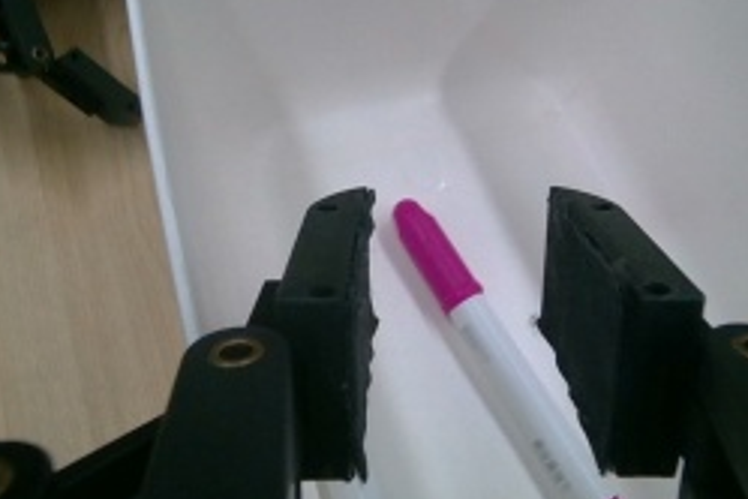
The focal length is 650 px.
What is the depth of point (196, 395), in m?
0.063
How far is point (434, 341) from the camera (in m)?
0.247
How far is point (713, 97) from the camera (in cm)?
22.6
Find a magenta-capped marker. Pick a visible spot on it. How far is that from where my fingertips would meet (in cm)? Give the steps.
Where the fingertips would meet: at (455, 245), depth ~ 11.2 cm
Magenta-capped marker: at (491, 356), depth ~ 24.1 cm
Forward = object depth - fingertip depth = 24.1 - 11.2 = 12.9 cm
Right of the fingertips ~ 2.4 cm
Down from the fingertips ~ 5.0 cm
Distance = sqrt(forward**2 + right**2 + down**2) = sqrt(12.9**2 + 2.4**2 + 5.0**2) = 14.0 cm
